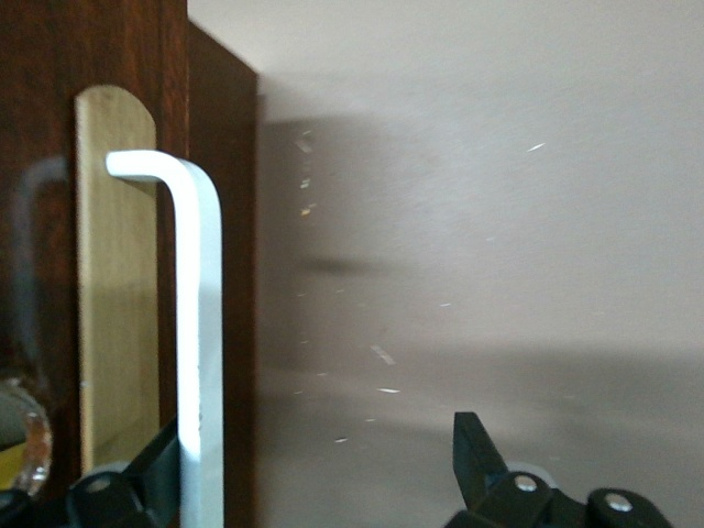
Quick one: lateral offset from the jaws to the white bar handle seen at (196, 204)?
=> 3 centimeters left.
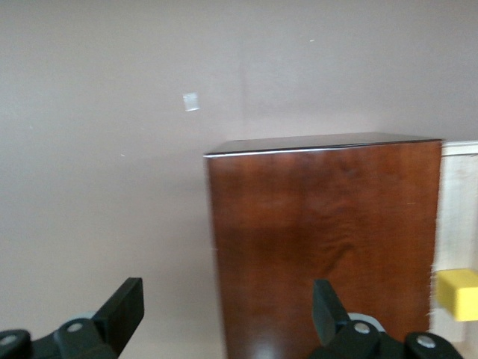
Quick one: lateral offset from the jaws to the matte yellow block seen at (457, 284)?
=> 30 centimeters right.
